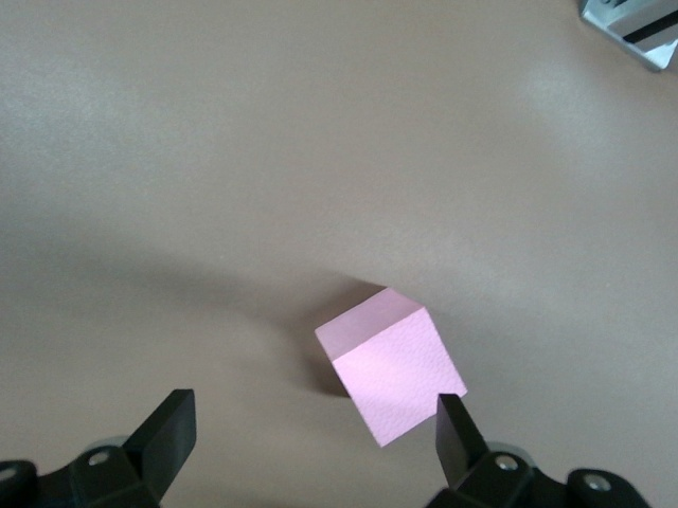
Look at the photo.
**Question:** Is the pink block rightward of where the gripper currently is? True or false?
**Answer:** true

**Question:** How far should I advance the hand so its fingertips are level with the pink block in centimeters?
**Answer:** 6.2 centimeters

